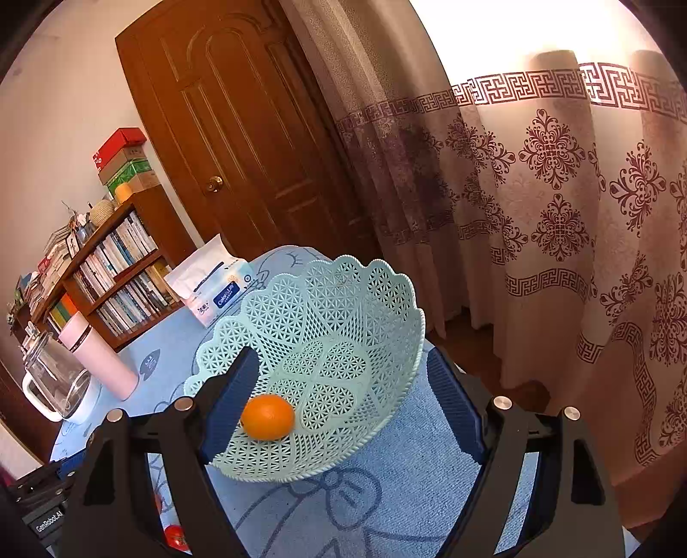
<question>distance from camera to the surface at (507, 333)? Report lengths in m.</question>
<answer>0.574 m.</answer>
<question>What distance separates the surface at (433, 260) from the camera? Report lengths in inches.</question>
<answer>33.5 in.</answer>
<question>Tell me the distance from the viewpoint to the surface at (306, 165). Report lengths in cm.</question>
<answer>107.5 cm.</answer>
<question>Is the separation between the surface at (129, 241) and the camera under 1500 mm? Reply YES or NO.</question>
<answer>YES.</answer>
